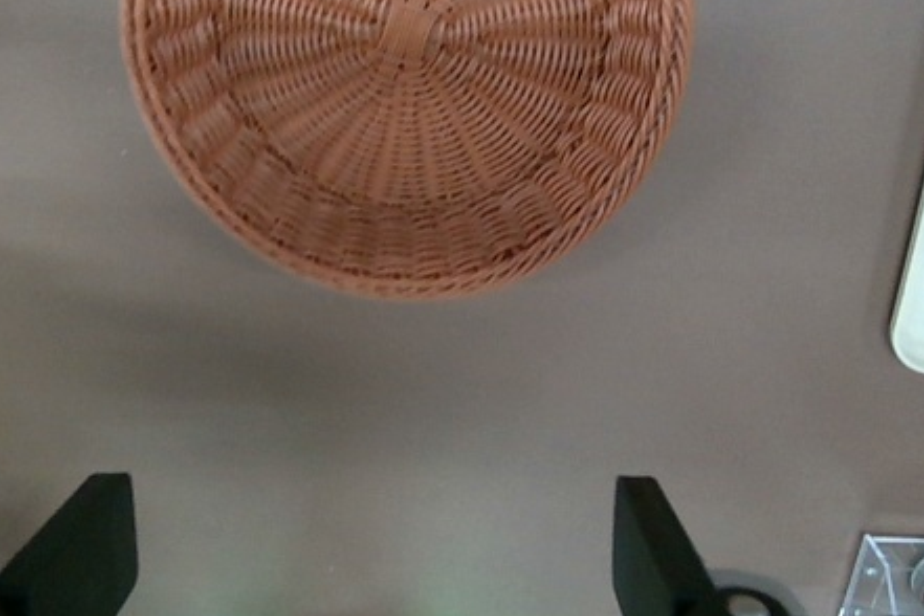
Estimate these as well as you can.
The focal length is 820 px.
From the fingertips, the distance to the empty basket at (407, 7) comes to 0.334 m.
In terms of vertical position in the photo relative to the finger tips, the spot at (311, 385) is further up.
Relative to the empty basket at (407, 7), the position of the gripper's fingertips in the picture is lower.
